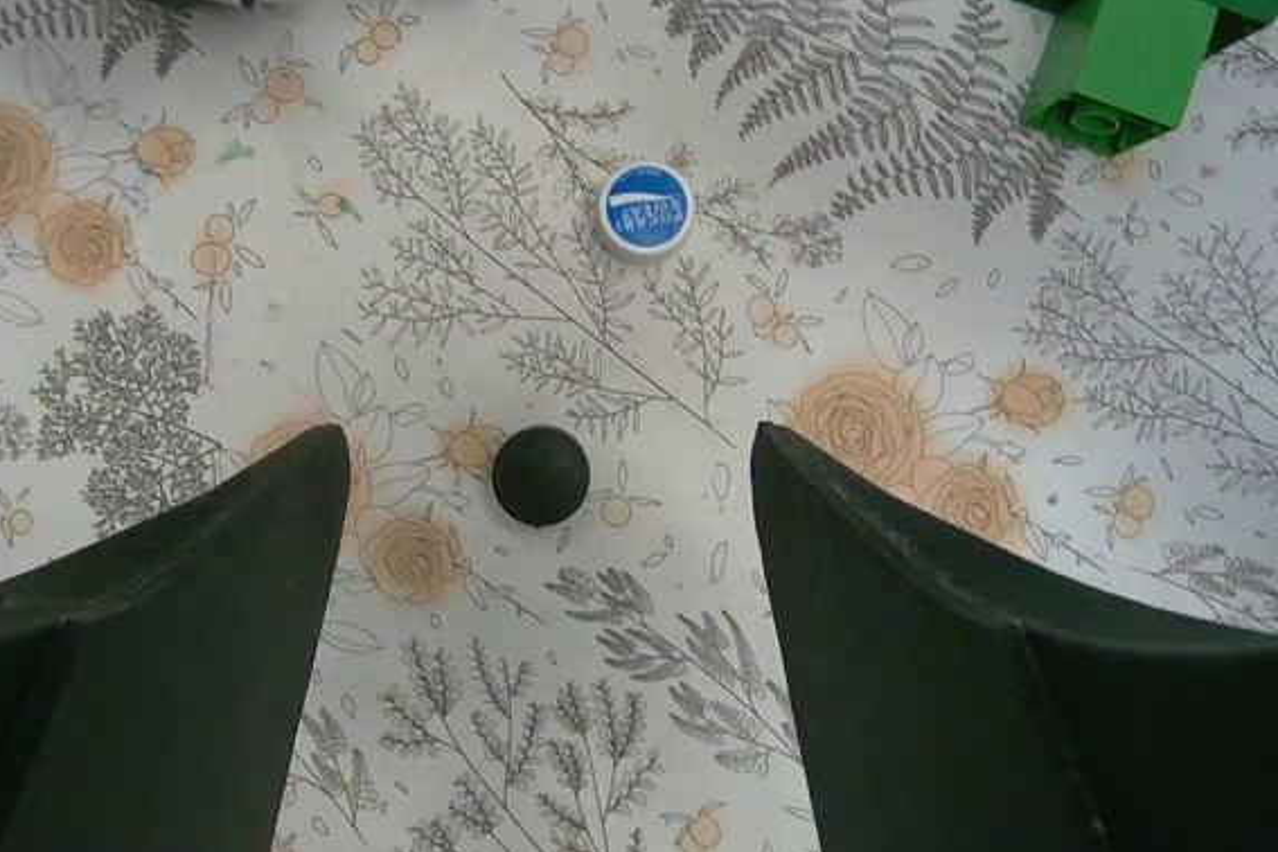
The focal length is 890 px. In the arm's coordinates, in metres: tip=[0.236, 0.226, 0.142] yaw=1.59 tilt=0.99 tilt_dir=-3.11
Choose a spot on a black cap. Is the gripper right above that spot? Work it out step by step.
Black cap: at (542, 476)
Where the gripper would land: (564, 444)
Offset right in the image ≈ -0.006 m
Offset up in the image ≈ -0.010 m
Image right, in the arm's axes = (cos(yaw), sin(yaw)) = (cos(1.59), sin(1.59)) = (-0.019, 1.000)
Image up, in the arm's axes = (-sin(yaw), cos(yaw)) = (-1.000, -0.019)
Move = offset right * image right + offset up * image up = -0.006 * (-0.019, 1.000) + (-0.010) * (-1.000, -0.019) = (0.010, -0.006) m
New position = tip + move = (0.236, 0.226) + (0.010, -0.006) = (0.246, 0.220) m
Distance to move = sqrt(0.010^2 + (-0.006)^2) = 0.012 m
Lined up (within 0.02 m)? 0.012 < 0.02, so yes
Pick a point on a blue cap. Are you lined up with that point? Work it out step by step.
Blue cap: at (643, 210)
Where the gripper would land: (564, 444)
Offset right in the image ≈ 0.024 m
Offset up in the image ≈ 0.070 m
Image right, in the arm's axes = (cos(yaw), sin(yaw)) = (cos(1.59), sin(1.59)) = (-0.019, 1.000)
Image up, in the arm's axes = (-sin(yaw), cos(yaw)) = (-1.000, -0.019)
Move = offset right * image right + offset up * image up = 0.024 * (-0.019, 1.000) + 0.070 * (-1.000, -0.019) = (-0.070, 0.023) m
New position = tip + move = (0.236, 0.226) + (-0.070, 0.023) = (0.166, 0.249) m
Distance to move = sqrt((-0.070)^2 + 0.023^2) = 0.074 m
Lined up (within 0.02 m)? 0.074 >= 0.02, so no
